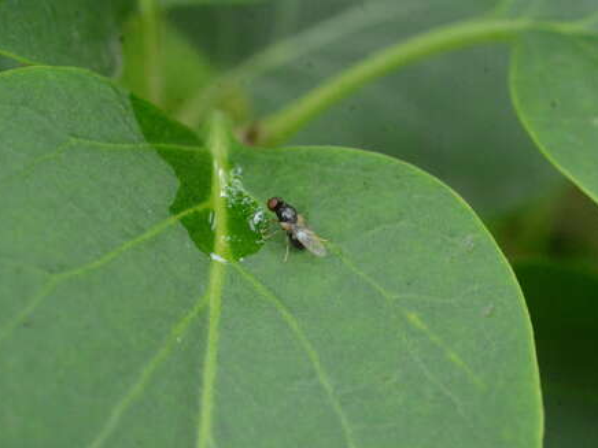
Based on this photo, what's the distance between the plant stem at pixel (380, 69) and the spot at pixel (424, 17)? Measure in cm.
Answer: Approximately 3.3 cm
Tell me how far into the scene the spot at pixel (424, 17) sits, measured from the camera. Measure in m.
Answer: Approximately 0.146 m
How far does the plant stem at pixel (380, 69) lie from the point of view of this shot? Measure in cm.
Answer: Approximately 11.5 cm
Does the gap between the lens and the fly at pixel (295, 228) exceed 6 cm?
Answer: Yep
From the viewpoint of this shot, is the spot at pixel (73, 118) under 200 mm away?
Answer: Yep
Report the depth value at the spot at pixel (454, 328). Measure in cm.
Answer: Approximately 8.7 cm
